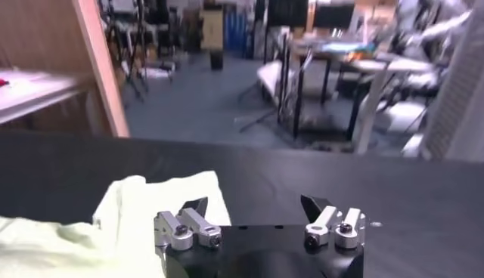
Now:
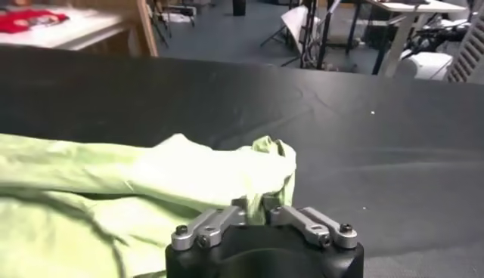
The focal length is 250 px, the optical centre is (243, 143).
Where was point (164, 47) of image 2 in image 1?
[139, 102]
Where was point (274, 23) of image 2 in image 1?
[250, 76]
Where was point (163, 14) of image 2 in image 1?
[141, 70]
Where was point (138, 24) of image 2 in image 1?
[96, 87]
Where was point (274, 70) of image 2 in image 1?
[240, 152]
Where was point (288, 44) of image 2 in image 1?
[265, 97]
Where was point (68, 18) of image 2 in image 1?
[8, 83]
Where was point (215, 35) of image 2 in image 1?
[193, 90]
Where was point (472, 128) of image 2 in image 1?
out of view
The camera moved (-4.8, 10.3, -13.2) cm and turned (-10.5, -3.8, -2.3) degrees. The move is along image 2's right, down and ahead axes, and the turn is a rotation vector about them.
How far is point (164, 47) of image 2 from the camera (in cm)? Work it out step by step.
In image 1: (139, 102)
Lens distortion: small
Without the rotation = (139, 102) rotated by (10.5, 3.8, 2.3) degrees = (156, 51)
Disparity in x = 156 − 164 = -8 px, too small to triangulate
Depth ≈ 330.0 cm
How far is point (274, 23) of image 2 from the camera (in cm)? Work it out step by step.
In image 1: (250, 76)
Lens distortion: small
Without the rotation = (250, 76) rotated by (10.5, 3.8, 2.3) degrees = (272, 24)
Disparity in x = 272 − 274 = -2 px, too small to triangulate
Depth ≈ 439.6 cm
